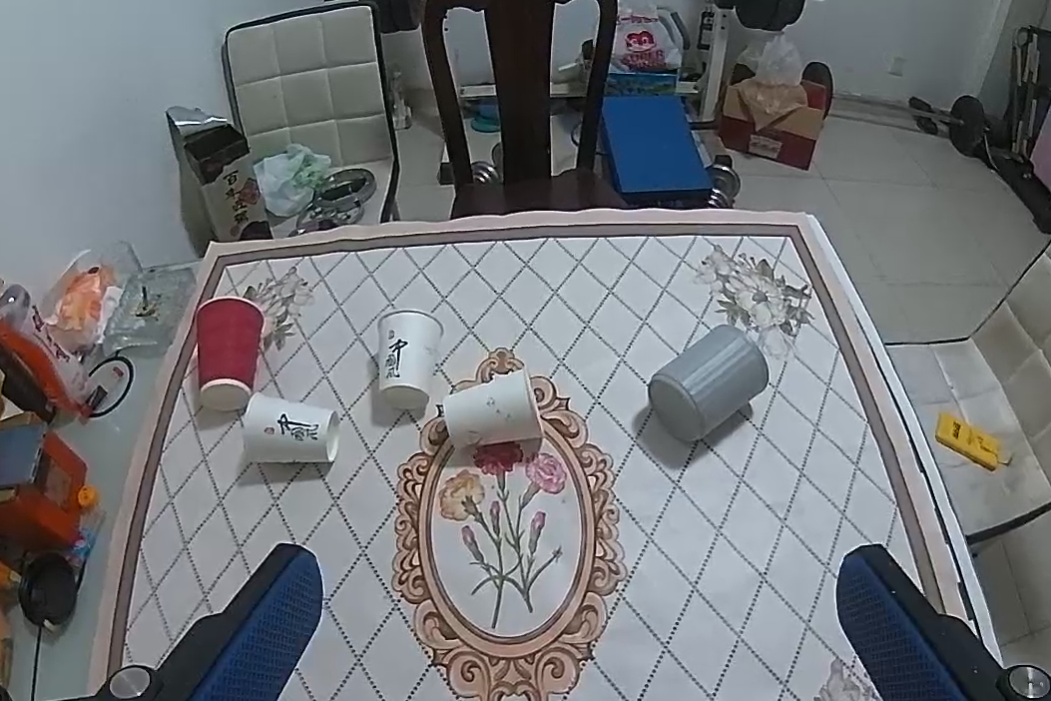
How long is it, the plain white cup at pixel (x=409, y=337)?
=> About 10.6 cm
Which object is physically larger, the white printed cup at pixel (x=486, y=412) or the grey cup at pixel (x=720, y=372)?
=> The grey cup
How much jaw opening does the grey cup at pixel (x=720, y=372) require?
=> About 7.9 cm
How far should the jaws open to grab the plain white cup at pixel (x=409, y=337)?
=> About 6.5 cm
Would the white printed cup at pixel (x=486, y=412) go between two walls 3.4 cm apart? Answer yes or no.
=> No
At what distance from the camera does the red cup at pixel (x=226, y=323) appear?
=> About 62.3 cm
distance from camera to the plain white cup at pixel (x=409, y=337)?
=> About 62.9 cm
